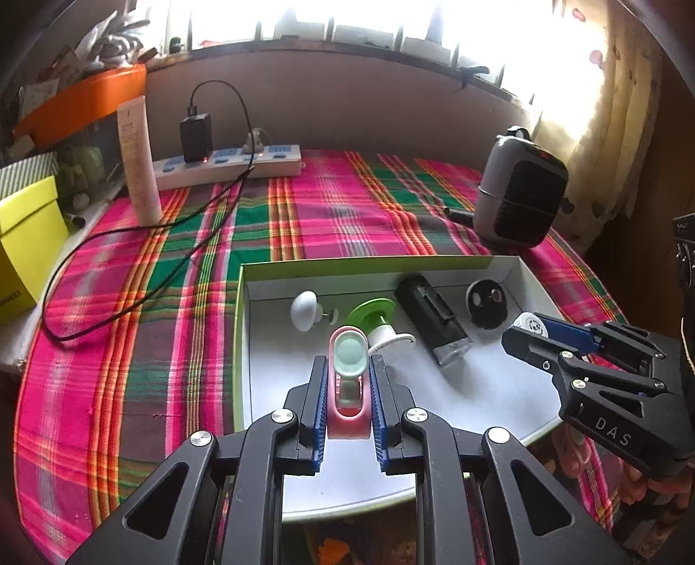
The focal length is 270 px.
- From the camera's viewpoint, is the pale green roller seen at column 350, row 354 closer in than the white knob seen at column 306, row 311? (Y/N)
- Y
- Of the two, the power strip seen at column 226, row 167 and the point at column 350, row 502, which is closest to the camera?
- The point at column 350, row 502
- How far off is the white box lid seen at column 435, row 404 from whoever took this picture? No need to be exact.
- 0.15 m
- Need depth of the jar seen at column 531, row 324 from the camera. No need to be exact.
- 0.14 m
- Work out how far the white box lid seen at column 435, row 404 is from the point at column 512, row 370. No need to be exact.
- 0.08 m
